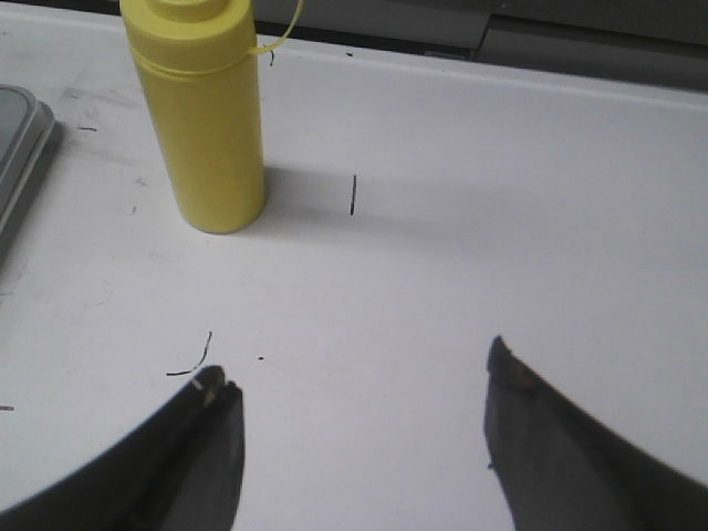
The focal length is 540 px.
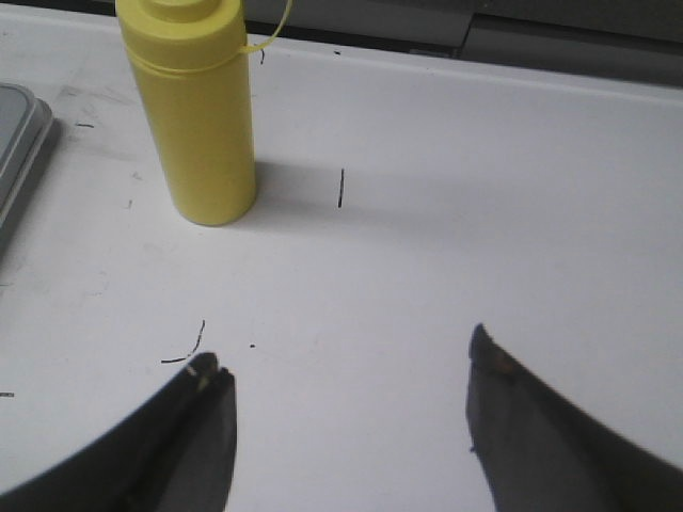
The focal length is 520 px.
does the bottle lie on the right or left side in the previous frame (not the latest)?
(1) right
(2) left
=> 2
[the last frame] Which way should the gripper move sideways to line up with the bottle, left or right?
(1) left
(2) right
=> 1
